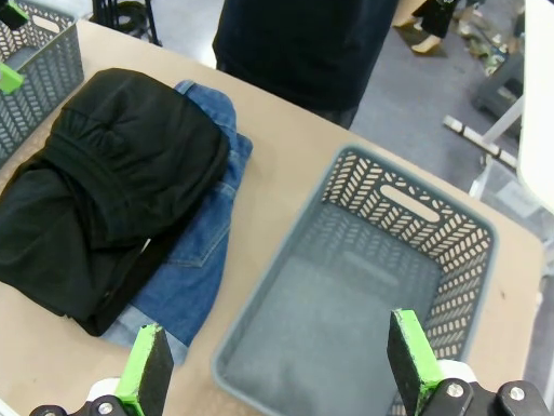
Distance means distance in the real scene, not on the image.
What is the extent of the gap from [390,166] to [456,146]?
163.0 cm

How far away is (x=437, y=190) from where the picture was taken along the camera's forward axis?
1.425 feet

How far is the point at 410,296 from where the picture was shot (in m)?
0.50

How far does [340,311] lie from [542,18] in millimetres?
1333

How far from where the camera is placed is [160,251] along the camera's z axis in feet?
1.40

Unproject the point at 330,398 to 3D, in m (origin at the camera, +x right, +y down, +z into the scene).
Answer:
(0.062, 0.223, 0.423)

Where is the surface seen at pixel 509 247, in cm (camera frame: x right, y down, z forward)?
(37.8, 6.2, 56.3)

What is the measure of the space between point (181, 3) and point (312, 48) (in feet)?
5.93

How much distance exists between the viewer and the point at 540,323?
1479 millimetres

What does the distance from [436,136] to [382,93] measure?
35.3 centimetres

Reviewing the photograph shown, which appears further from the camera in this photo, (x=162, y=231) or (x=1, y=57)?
(x=1, y=57)

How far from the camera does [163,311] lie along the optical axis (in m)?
0.42

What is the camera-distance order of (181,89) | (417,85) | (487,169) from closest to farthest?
(181,89)
(487,169)
(417,85)

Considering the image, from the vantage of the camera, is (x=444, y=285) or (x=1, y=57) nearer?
(x=444, y=285)

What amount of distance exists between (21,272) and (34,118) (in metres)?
0.30

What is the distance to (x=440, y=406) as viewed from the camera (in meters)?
0.08

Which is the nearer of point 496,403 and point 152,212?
point 496,403

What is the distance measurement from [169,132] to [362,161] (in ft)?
0.73

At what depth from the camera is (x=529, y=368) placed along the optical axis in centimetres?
137.0

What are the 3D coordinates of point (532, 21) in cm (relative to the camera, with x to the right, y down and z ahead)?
(85.6, -65.1, 102.9)

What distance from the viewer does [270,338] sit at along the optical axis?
17.65 inches

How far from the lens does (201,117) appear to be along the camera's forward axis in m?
0.41

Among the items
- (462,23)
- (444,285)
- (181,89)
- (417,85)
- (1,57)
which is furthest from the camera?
(462,23)
